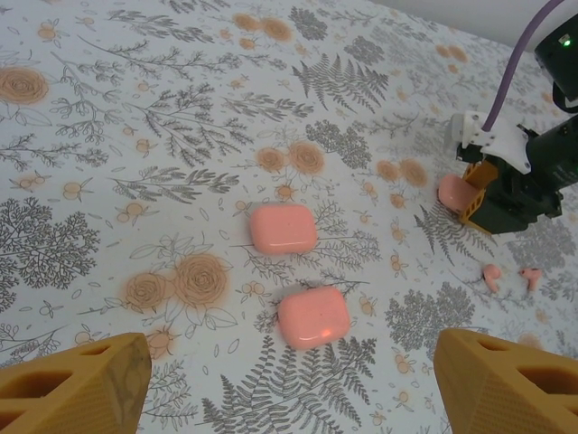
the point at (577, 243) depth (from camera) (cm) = 51.0
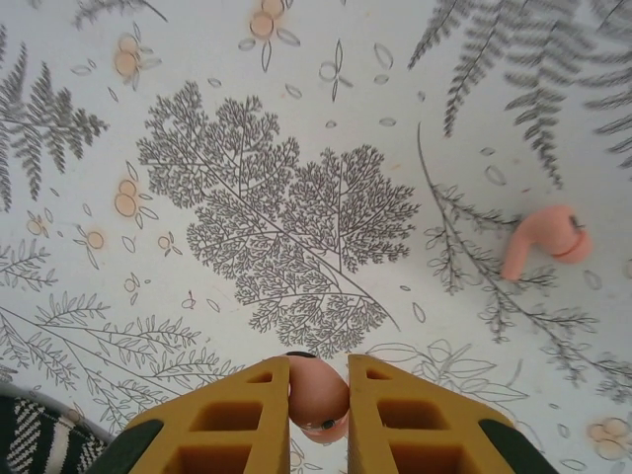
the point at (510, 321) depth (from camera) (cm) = 14.8
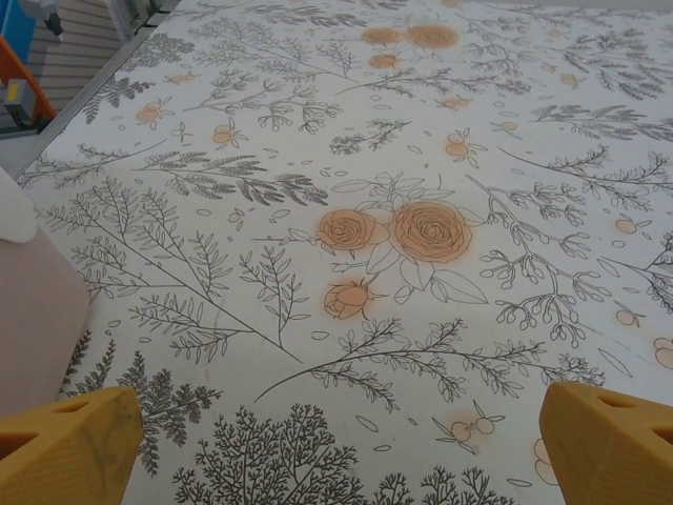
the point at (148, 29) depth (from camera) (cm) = 37.6
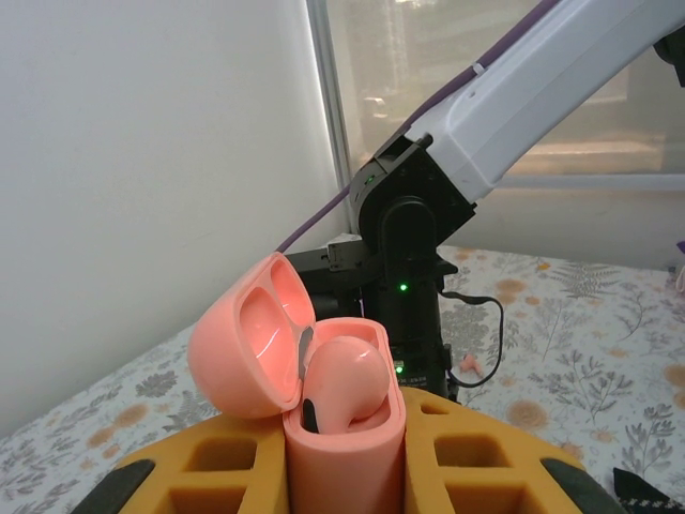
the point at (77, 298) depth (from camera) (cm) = 63.9
